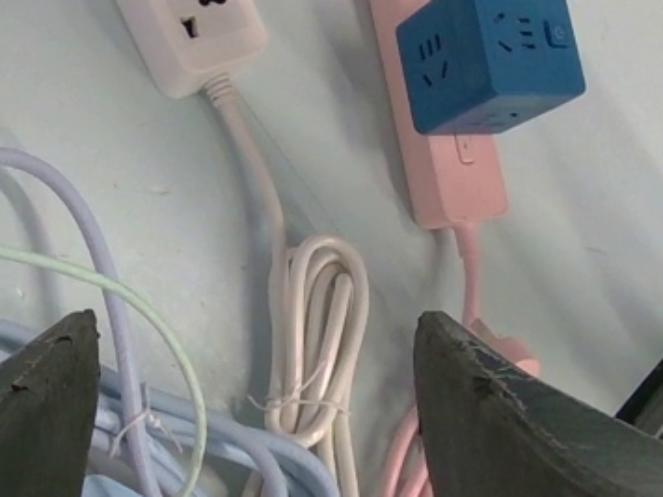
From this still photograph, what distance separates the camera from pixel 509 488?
93mm

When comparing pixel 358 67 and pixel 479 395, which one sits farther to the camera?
pixel 358 67

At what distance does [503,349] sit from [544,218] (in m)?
0.119

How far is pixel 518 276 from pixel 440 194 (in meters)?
0.081

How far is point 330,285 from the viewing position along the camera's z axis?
0.372 metres

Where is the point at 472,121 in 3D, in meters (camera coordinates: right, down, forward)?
(0.067, -0.062, 0.395)

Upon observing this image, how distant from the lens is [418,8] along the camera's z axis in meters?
0.426

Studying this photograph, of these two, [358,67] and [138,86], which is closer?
[138,86]

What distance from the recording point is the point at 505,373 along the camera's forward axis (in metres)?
0.114

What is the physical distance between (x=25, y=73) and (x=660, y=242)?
39.5 centimetres

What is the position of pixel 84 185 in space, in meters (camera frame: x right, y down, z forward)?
(-0.108, -0.028, 0.343)

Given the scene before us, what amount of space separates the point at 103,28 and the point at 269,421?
0.634ft

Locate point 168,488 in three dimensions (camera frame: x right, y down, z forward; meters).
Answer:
(-0.061, 0.089, 0.295)

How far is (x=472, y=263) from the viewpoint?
42.2cm

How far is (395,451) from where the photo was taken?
38.2 cm

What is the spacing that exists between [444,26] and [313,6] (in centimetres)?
8.0

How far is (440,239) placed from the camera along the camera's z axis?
437mm

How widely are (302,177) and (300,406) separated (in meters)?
0.116

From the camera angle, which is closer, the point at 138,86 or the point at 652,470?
the point at 652,470

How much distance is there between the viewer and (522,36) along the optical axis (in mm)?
373

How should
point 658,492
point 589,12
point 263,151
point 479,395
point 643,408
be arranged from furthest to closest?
point 589,12 > point 643,408 > point 263,151 > point 479,395 > point 658,492

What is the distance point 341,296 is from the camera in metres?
0.368

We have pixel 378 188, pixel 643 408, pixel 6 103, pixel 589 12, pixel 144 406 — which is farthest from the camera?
pixel 589 12
